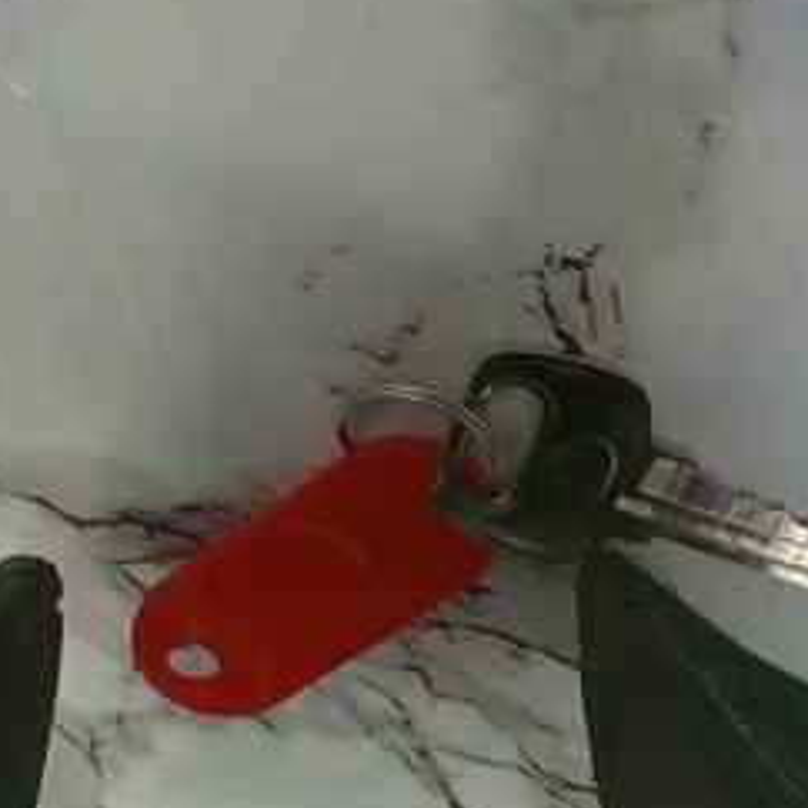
[request] For someone standing opposite the camera and facing it, is the key seen at (599,479) to their right or left of the red tag seen at (352,555)?
[reply] left
[request] Exchanging the key seen at (599,479) with the red tag seen at (352,555), does the key seen at (599,479) travel toward the image's right or left side?
[reply] left
